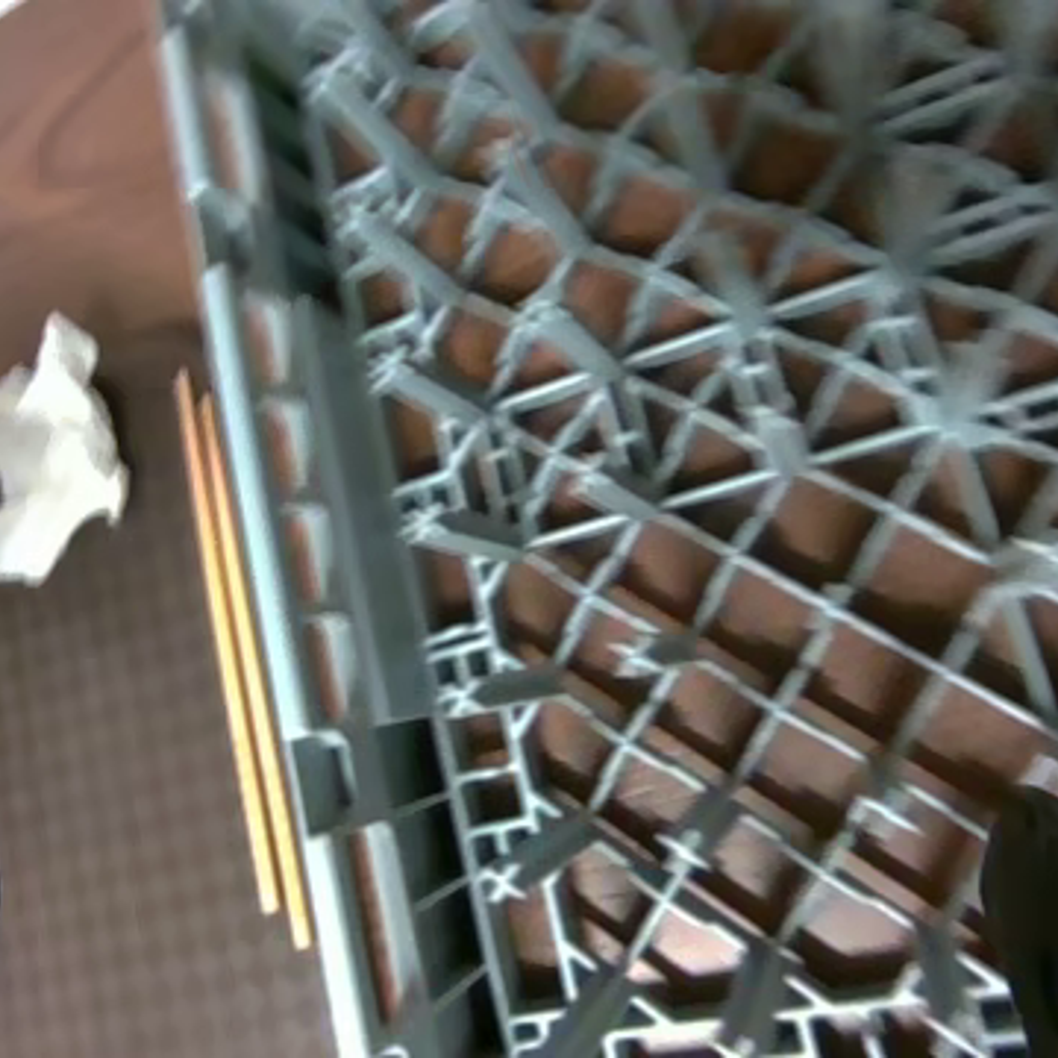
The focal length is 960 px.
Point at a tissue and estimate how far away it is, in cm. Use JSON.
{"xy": [48, 439], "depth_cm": 44.0}
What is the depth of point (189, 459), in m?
0.432
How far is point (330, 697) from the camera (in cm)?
30.8
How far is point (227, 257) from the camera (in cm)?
33.2
